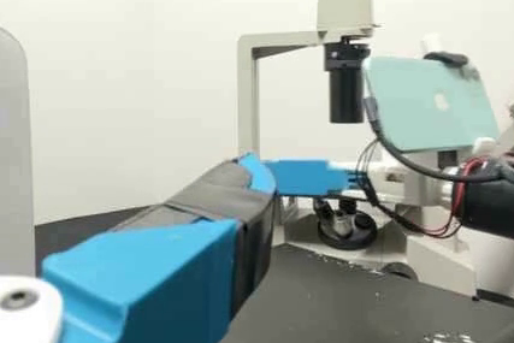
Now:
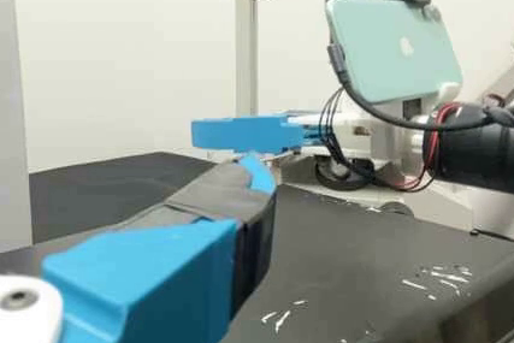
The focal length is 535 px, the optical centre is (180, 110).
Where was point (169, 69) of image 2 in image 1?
[171, 122]
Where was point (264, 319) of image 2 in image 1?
out of view
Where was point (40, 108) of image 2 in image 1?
[43, 162]
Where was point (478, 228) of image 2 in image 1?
[482, 289]
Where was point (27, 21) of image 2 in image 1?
[33, 76]
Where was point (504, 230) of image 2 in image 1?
[509, 291]
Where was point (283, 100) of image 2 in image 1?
[285, 155]
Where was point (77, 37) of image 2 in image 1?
[82, 92]
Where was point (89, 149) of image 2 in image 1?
[91, 203]
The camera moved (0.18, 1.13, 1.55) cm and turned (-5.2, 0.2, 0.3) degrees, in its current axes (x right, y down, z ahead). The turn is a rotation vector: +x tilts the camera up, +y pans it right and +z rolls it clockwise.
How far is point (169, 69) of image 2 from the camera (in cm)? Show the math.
Same point in image 1: (171, 122)
Lens distortion: small
With the camera's turn undone = (171, 122) rotated by (5.2, -0.2, -0.3) degrees = (169, 73)
Parallax in y = 73 - 69 = 4 px, too small to triangulate
Depth: about 134.1 cm
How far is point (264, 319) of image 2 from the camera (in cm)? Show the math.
Same point in image 1: out of view, so can't triangulate
Depth: about 31.0 cm
